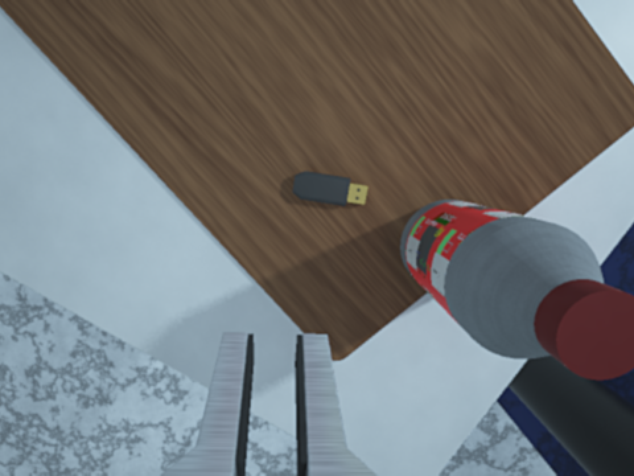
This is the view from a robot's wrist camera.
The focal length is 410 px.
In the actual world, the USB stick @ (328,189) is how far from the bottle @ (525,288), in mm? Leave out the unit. 138
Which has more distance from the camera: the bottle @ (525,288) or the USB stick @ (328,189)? USB stick
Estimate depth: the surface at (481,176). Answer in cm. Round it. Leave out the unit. 27
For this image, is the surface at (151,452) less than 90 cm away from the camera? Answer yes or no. no
